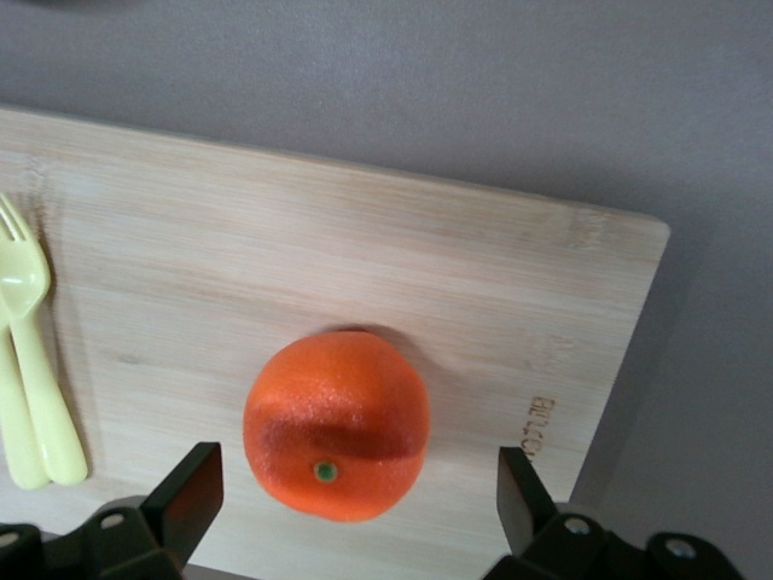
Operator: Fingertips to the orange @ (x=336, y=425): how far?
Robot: Around 0.019 meters, I'd say.
